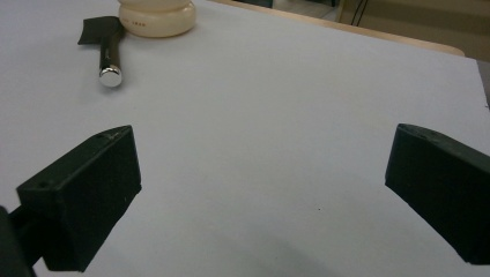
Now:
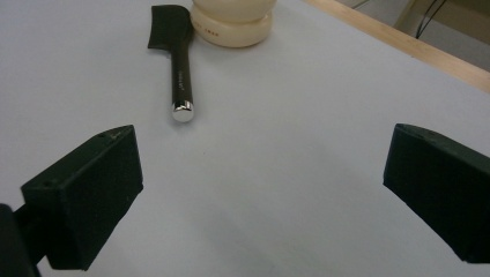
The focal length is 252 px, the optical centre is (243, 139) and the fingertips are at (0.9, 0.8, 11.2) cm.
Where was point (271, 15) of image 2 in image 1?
[193, 6]
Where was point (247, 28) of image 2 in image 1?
[173, 15]
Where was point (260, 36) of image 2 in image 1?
[186, 24]
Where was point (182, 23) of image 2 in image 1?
[111, 24]
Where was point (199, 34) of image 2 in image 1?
[129, 31]
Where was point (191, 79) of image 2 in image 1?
[122, 61]
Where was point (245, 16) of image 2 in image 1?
[166, 4]
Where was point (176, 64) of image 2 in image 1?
[103, 46]
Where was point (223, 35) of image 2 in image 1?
[150, 24]
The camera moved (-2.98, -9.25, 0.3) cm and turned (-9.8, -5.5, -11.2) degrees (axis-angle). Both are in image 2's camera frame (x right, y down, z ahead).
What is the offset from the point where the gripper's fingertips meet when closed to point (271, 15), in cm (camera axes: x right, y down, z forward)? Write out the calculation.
In image 1: (193, 6)
Lens distortion: small
With the camera's turn undone = (193, 6) rotated by (9.8, 5.5, 11.2) degrees = (247, -59)
Shift in y = -59 - 15 = -74 px
Pixels from centre = -59 - 139 = -198 px
Depth = (focal length × move down - pixels from centre × move ahead) / shift = (252 × (-9.25) - (-198) × 0.3) / (-74) = (-2331 - (-59.4)) / (-74) = -2271.6 / (-74) = 30.7 cm
Right of the camera = (x - centre x) × depth / focal length = (271 - 243) × 30.7 / 252 = 3.4 cm
Down from the camera = (y - centre y) × depth / focal length = (15 - 139) × 30.7 / 252 = -15.1 cm
From the fingertips = (right, down, depth) - fingertips = (3.4, -15.1, 30.7) - (0.9, 0.8, 11.2) = (2.5, -15.9, 19.5) cm
Would the fingertips close on that exact spot? no
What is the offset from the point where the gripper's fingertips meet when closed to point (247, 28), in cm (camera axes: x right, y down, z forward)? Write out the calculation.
In image 1: (173, 15)
Lens distortion: small
With the camera's turn undone = (173, 15) rotated by (9.8, 5.5, 11.2) degrees = (224, -51)
Shift in y = -51 - 28 = -79 px
Pixels from centre = -51 - 139 = -190 px
Depth = (focal length × move down - pixels from centre × move ahead) / shift = (252 × (-9.25) - (-190) × 0.3) / (-79) = (-2331 - (-57)) / (-79) = -2274 / (-79) = 28.8 cm
Right of the camera ≈ 0.4 cm
Down from the camera ≈ -12.8 cm
From the fingertips = (right, down, depth) - fingertips = (0.4, -12.8, 28.8) - (0.9, 0.8, 11.2) = (-0.5, -13.6, 17.6) cm
Would the fingertips close on that exact spot? no
